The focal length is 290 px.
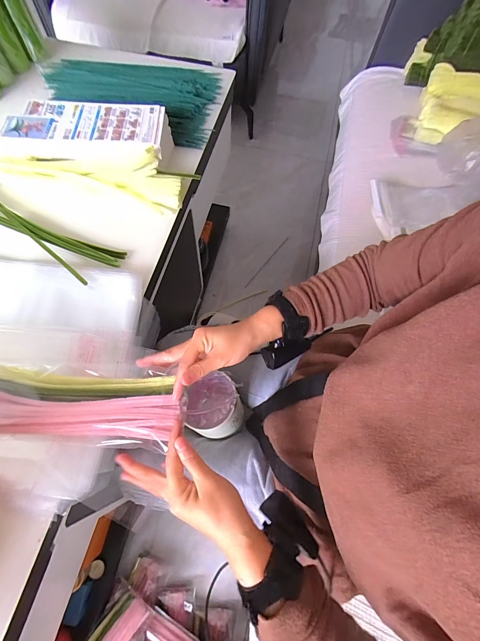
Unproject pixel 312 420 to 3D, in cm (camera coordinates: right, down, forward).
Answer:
(9.5, 13.1, 38.6)

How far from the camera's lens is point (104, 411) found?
0.34m

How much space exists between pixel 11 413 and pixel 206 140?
0.60m

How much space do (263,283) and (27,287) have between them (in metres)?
0.81

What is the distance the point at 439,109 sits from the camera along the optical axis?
35.26 inches

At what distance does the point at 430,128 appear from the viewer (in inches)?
36.04

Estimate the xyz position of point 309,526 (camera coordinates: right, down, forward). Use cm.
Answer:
(8.7, 25.7, 36.9)

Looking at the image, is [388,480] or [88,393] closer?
[388,480]

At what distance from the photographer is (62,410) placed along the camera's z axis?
339 mm

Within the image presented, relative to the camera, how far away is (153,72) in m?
0.70

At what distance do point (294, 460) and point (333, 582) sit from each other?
14.7 centimetres

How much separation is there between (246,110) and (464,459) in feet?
5.35

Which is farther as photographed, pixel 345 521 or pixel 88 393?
pixel 88 393

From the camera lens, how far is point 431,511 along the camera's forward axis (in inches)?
7.51

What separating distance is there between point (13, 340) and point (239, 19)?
1543 mm

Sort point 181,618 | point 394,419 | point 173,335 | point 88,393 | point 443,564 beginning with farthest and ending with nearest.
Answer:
point 181,618, point 173,335, point 88,393, point 394,419, point 443,564

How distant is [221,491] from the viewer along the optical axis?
0.952 feet

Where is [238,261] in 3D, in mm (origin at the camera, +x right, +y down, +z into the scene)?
(-6, -234, 1151)

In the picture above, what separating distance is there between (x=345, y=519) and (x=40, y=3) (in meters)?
1.94

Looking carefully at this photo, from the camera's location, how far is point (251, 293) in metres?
1.12

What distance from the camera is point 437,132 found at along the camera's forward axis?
92.2 centimetres

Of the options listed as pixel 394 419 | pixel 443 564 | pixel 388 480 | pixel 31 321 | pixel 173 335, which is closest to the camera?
pixel 443 564

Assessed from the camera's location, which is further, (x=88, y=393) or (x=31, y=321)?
(x=31, y=321)
